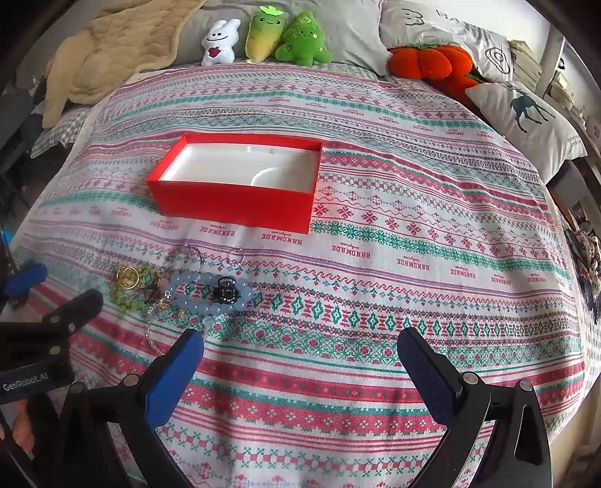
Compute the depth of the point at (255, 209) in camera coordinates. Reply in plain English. Maybe 21.6 centimeters.
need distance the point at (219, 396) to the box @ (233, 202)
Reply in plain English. Straight line: 17.4 centimeters.
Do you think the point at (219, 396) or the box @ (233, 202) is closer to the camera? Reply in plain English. The point at (219, 396), by the look of it.
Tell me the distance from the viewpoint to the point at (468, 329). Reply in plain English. That's 19.2 centimeters.
